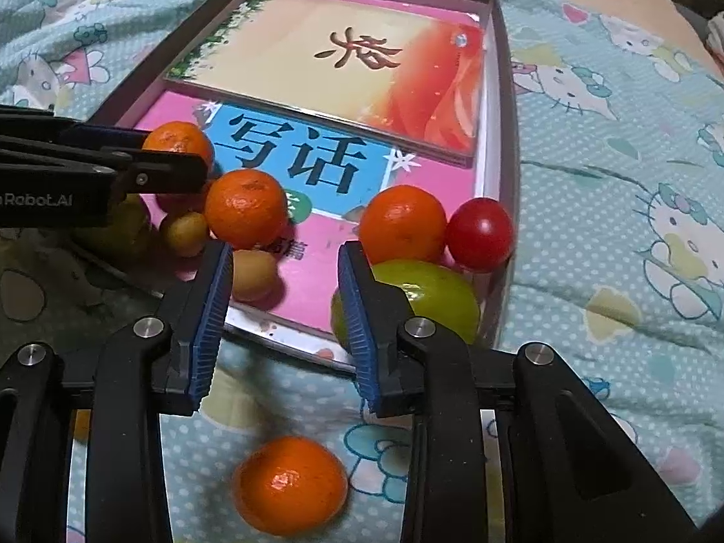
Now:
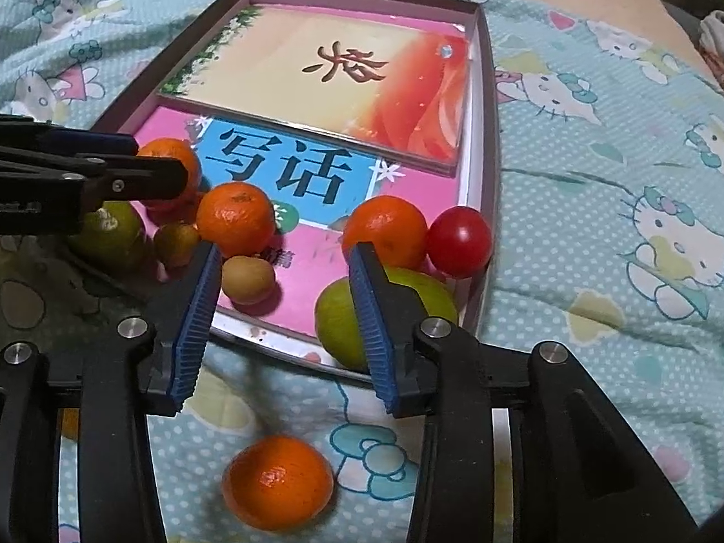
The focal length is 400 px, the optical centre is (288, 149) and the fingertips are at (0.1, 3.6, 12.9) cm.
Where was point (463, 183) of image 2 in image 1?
[479, 174]
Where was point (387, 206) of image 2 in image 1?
[406, 196]
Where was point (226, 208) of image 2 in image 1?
[237, 196]
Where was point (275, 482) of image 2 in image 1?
[288, 486]
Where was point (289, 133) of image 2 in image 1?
[301, 119]
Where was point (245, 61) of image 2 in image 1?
[255, 46]
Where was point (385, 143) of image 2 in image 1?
[400, 132]
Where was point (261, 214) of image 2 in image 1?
[274, 202]
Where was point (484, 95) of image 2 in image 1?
[500, 86]
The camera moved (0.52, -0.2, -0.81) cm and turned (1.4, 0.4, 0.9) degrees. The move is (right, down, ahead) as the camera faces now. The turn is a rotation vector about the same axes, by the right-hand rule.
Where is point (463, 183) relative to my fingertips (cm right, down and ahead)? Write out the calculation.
Same point in image 1: (479, 174)
Lens distortion: too large to triangulate
Estimated depth ≈ 20.8 cm
Right of the camera ≈ 9.8 cm
Down from the camera ≈ 1.9 cm
From the fingertips = (right, down, depth) − fingertips = (9.8, 1.9, 20.8) − (0.1, 3.6, 12.9) = (9.7, -1.7, 7.9) cm
Is that point where the fingertips would close? no
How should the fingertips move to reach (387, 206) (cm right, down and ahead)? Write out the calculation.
Same point in image 1: (406, 196)
Lens distortion: too large to triangulate
Estimated depth ≈ 16.4 cm
Right of the camera ≈ 4.2 cm
Down from the camera ≈ 2.4 cm
From the fingertips = (right, down, depth) − fingertips = (4.2, 2.4, 16.4) − (0.1, 3.6, 12.9) = (4.1, -1.2, 3.5) cm
Is that point where the fingertips would close? no
